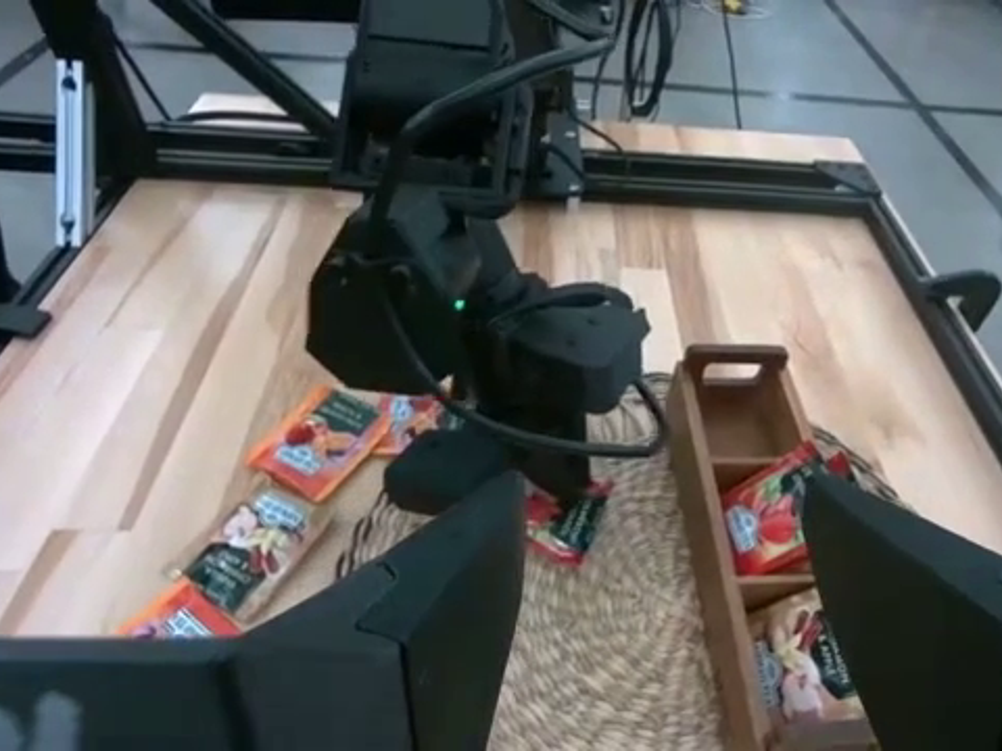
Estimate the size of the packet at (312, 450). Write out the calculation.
Actual size ≈ 7.6 cm
Endpoints: (280, 483), (363, 400)
Size in the image = √((363 - 280)² + (483 - 400)²) = 117 px
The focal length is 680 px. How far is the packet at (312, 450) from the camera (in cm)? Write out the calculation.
Distance = focal length · actual size / size in the image = 680 · 7.6 / 117 = 44.2 cm
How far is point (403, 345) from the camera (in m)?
0.276
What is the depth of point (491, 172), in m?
0.299
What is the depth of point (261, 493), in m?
0.417
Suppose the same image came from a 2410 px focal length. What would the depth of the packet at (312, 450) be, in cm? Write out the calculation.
Distance = focal length · actual size / size in the image = 2410 · 7.6 / 117 = 156.5 cm
